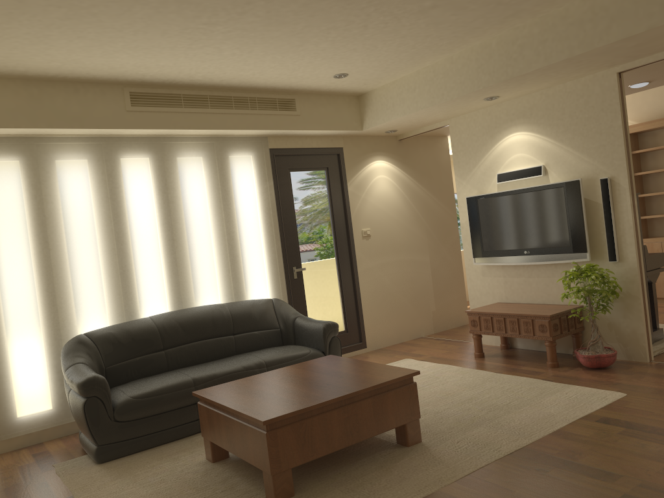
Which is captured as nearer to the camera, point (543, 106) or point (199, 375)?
point (199, 375)

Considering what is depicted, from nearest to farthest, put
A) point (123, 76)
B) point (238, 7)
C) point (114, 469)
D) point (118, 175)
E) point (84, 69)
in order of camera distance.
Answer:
point (238, 7), point (114, 469), point (84, 69), point (123, 76), point (118, 175)

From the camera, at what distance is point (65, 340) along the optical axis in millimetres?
4996

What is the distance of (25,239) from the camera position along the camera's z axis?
486 centimetres

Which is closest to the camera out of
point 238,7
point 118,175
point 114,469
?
point 238,7

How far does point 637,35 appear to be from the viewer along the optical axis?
412 centimetres

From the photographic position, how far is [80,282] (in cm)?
509

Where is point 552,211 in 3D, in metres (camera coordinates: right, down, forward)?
(2.12, -0.36, 5.51)

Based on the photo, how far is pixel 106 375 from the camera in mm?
4757

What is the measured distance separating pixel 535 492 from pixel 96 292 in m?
3.94

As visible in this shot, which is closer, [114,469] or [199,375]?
[114,469]

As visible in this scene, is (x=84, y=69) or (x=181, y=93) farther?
(x=181, y=93)

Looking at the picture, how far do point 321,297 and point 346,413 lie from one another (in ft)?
10.4

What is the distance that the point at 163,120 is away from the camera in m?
5.30

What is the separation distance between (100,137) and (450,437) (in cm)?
395

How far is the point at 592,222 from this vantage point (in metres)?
5.32

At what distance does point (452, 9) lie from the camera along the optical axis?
168 inches

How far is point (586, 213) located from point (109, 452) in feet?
14.9

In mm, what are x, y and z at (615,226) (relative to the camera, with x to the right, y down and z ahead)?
(2541, -200, 5150)

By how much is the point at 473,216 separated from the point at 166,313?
11.1 ft

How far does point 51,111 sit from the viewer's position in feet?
15.6

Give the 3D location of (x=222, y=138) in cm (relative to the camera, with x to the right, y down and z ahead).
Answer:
(-113, -114, 594)

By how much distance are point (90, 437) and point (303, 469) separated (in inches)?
64.9
